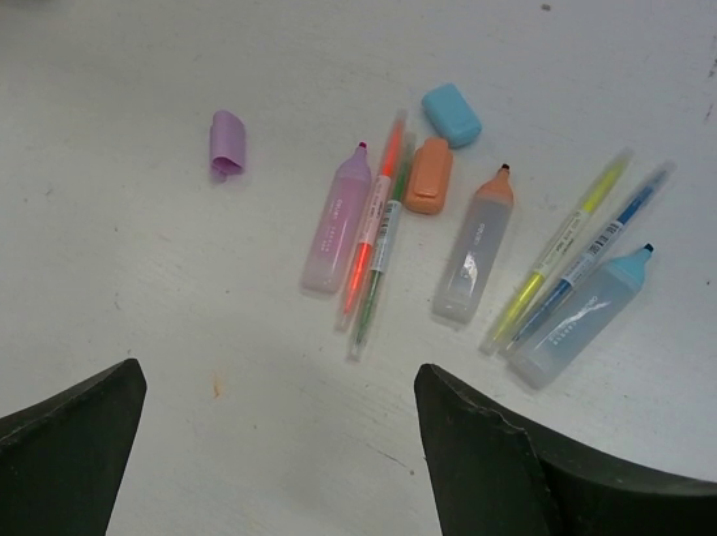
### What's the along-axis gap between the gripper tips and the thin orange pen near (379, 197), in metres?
0.178 metres

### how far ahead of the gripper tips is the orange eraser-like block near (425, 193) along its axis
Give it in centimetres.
17.0 centimetres

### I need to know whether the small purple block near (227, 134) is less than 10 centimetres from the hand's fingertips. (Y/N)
N

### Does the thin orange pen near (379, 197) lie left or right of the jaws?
right

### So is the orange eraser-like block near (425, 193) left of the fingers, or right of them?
right

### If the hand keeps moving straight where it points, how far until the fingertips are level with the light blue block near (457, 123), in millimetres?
212 millimetres

